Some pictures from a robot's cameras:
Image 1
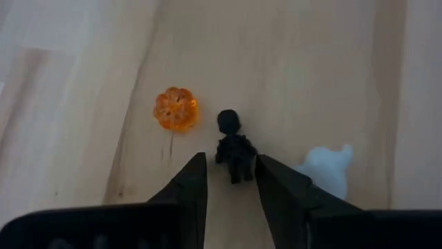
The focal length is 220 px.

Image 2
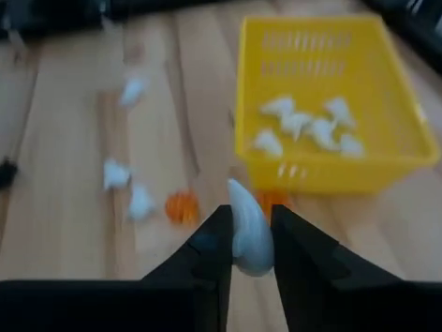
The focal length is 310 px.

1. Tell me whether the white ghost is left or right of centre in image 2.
left
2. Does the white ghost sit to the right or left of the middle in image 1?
right
